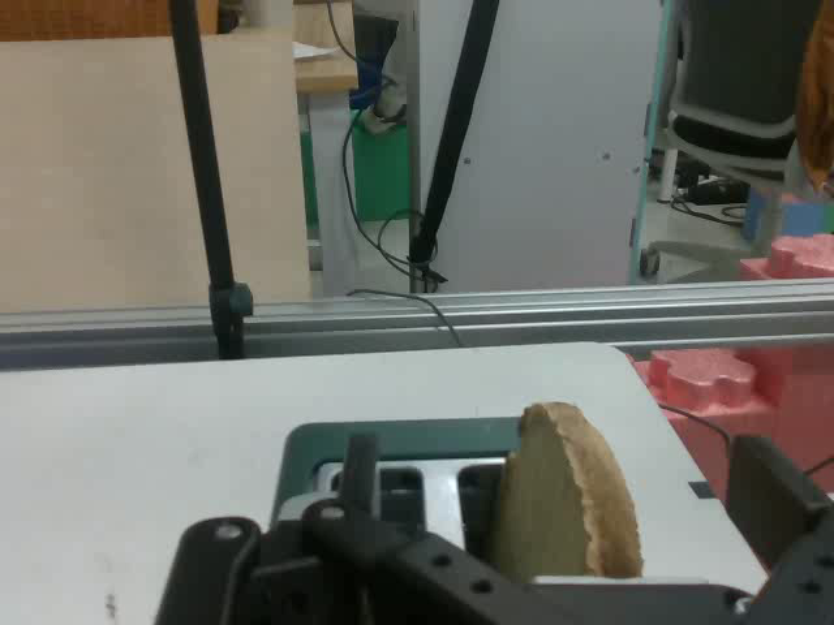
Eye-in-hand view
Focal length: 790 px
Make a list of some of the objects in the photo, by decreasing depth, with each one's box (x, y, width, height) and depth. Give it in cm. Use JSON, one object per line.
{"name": "blue box", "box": [741, 189, 90, 52], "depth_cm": 203.7}
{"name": "gray office chair", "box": [641, 0, 180, 281], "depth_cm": 160.1}
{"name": "pink plastic block", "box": [636, 349, 139, 151], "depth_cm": 104.8}
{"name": "pink plastic block", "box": [740, 234, 94, 46], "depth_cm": 104.1}
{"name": "white paper", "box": [293, 42, 45, 18], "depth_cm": 101.2}
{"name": "wooden desk", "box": [293, 1, 67, 296], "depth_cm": 91.9}
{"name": "wooden desk", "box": [0, 33, 310, 279], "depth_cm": 90.6}
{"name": "brown bread slice", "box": [490, 404, 152, 178], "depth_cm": 22.6}

